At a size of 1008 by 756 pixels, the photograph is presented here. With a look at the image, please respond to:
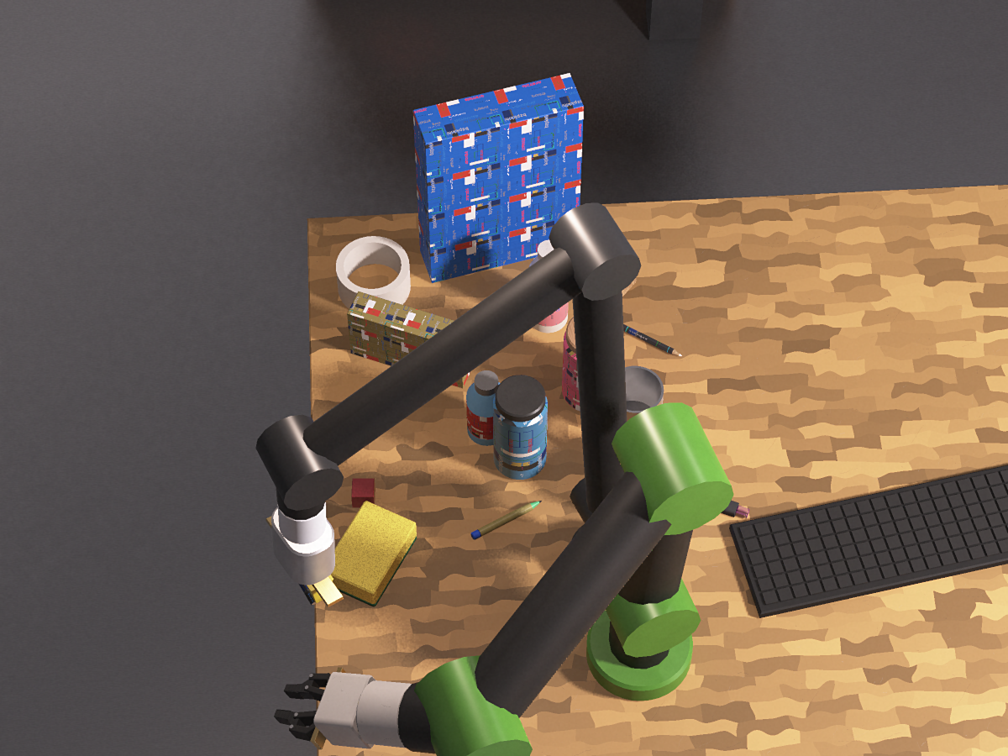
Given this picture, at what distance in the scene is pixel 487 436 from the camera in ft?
10.17

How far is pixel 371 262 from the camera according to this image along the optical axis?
327.6 centimetres

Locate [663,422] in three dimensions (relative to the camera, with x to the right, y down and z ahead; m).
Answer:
(0.168, 0.047, 2.586)

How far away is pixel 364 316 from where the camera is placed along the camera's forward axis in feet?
10.23

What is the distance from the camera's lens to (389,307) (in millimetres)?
3127

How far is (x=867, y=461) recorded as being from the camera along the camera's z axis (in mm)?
3106

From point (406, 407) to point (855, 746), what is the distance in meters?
0.77

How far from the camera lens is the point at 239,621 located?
387.2cm

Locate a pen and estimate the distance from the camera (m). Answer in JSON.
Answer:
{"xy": [504, 520], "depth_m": 3.048}

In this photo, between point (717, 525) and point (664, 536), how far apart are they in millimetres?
413

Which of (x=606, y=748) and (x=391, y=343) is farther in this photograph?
(x=391, y=343)

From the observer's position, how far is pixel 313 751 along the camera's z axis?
3.75m

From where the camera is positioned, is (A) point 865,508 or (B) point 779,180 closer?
(A) point 865,508

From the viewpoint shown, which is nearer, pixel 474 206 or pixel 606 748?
pixel 606 748

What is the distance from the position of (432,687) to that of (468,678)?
40 millimetres

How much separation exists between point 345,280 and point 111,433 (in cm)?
99.5

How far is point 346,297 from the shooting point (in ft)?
10.57

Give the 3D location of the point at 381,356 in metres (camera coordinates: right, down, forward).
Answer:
(-0.159, -0.028, 3.176)

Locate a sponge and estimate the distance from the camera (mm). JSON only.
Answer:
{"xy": [371, 553], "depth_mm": 2991}
